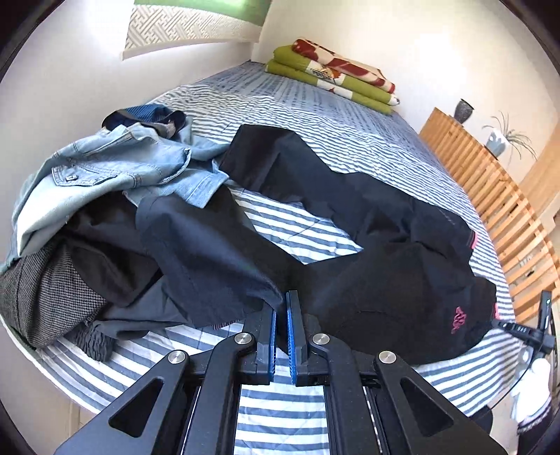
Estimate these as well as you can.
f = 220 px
Depth-wise, point x=118, y=326 or point x=277, y=165: which comes first? Tell me briefly. That's point x=118, y=326.
Depth-wise, point x=340, y=95 or point x=286, y=215: which comes first? Tell me briefly. That's point x=286, y=215.
Depth-wise, point x=176, y=396 or point x=345, y=109: which comes first? Tell me briefly. That's point x=176, y=396.
How far is it from point x=137, y=79 over to point x=340, y=95? [centimeters] Tell me briefly. Around 115.5 cm.
Has point x=137, y=79 got more than 100 cm of space between it and the camera? No.
